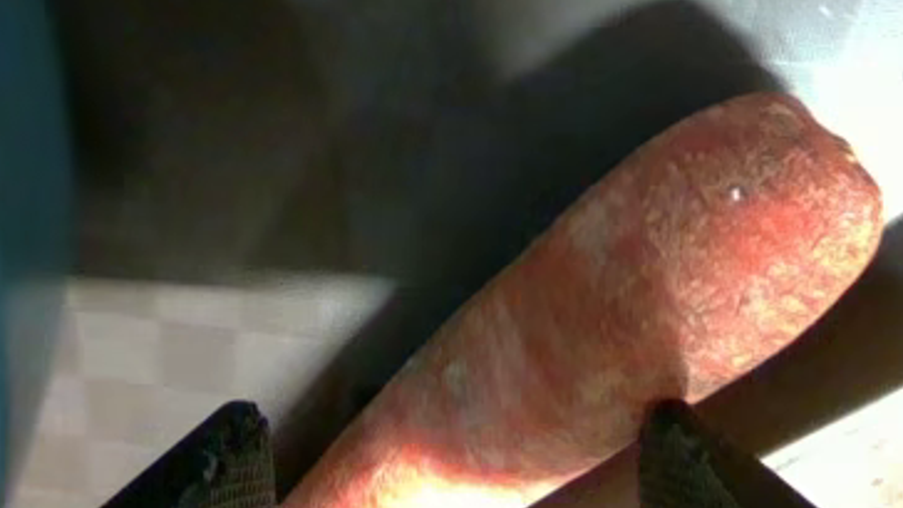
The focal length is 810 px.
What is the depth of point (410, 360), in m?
0.11
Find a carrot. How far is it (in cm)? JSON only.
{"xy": [715, 244], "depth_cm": 8.6}
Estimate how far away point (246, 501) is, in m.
0.09
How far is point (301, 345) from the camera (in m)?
0.12
